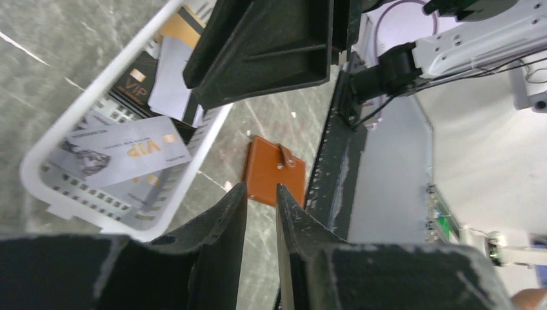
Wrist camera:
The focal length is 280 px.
Query: If the brown card holder @ (274,167) were pushed to the grey-white card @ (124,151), would it move closer to the viewer or farther from the viewer?
Result: closer
Query: For a robot that picked up the brown card holder @ (274,167), which way would it carry it to reach the grey-white card, left or right in the frame?
Result: left
